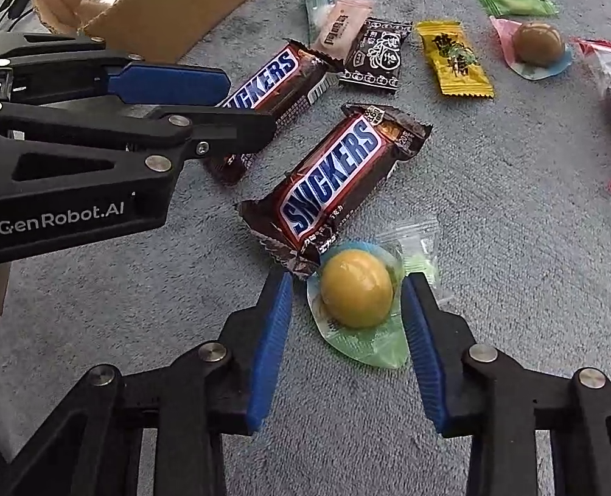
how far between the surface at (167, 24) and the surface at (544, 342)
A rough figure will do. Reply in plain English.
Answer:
Around 10 in.
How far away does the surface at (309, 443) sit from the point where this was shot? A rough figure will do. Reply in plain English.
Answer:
About 5 in.
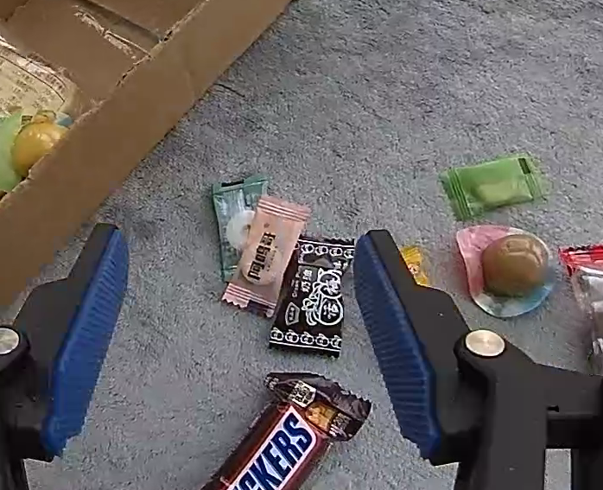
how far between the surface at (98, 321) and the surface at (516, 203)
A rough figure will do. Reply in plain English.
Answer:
Around 8 in.
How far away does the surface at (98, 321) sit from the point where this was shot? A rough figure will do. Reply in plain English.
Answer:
About 4 in.
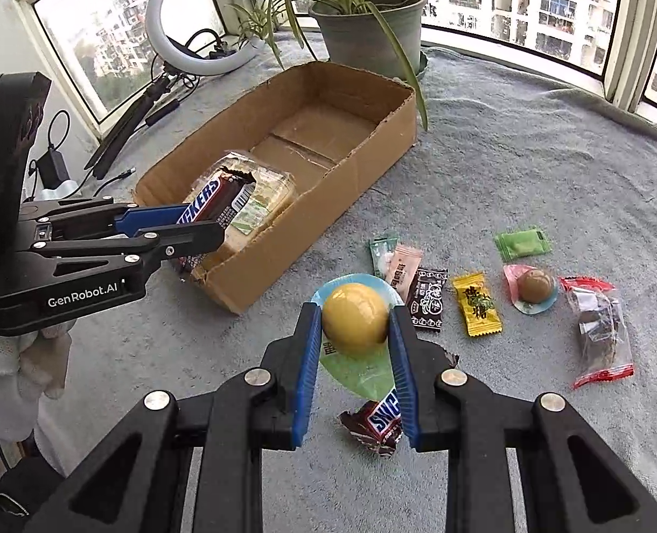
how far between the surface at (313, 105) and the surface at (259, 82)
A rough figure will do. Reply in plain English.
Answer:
Around 6 in.
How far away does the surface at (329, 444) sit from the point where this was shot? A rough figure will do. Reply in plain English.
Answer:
About 8 in.
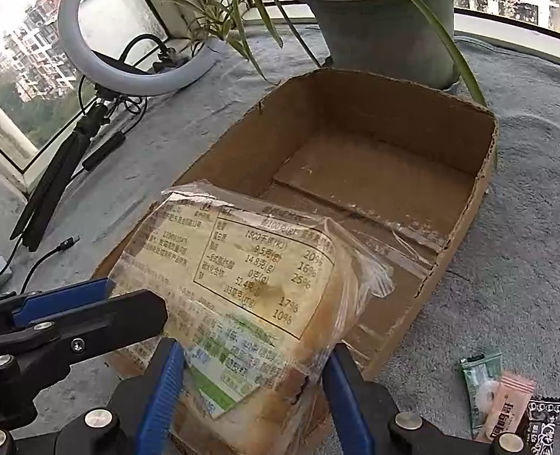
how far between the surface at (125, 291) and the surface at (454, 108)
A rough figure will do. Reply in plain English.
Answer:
Around 9 in.
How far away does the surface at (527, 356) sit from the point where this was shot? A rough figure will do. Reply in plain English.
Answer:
About 7 in.
